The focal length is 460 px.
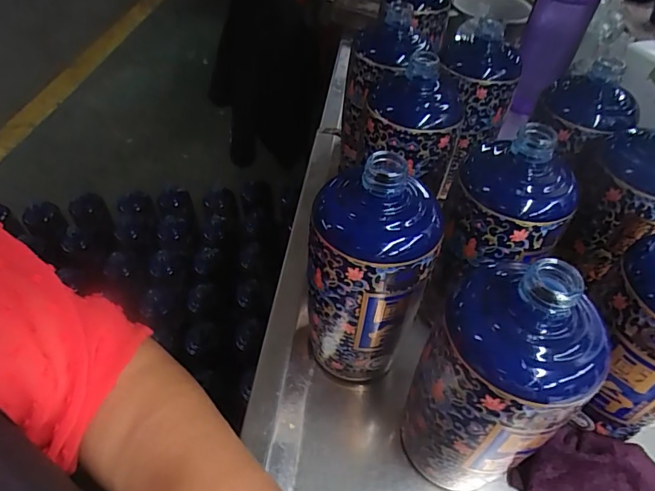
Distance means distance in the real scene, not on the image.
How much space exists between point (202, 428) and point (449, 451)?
144 millimetres

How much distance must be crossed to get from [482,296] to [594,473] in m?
0.167

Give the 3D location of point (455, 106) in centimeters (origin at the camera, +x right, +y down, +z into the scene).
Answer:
(10.8, -11.7, 38.2)

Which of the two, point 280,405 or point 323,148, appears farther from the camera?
point 323,148

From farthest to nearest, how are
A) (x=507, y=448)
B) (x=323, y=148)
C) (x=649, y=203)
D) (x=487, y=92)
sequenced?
(x=323, y=148), (x=487, y=92), (x=649, y=203), (x=507, y=448)

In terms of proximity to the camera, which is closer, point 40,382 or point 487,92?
point 40,382

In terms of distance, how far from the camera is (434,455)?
0.287 metres

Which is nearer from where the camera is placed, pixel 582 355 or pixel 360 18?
pixel 582 355

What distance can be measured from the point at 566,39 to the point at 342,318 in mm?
547

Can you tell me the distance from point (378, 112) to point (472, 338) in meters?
0.211

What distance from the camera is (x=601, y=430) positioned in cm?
31.7

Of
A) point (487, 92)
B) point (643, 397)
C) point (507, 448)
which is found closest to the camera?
point (507, 448)

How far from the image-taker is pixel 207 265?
1.019 m

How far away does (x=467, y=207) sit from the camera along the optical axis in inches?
12.15

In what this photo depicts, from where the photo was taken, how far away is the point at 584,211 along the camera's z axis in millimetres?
355

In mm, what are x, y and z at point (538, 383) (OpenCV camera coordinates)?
(99, 65, 214)

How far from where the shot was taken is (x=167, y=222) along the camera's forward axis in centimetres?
110.0

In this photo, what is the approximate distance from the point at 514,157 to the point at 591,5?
42.8cm

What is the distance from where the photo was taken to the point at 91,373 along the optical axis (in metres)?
0.275

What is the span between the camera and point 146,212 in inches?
46.64

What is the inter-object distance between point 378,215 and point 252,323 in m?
0.699

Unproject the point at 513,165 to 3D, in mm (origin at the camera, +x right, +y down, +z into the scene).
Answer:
(124, -53, 302)

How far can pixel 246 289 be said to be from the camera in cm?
95.7
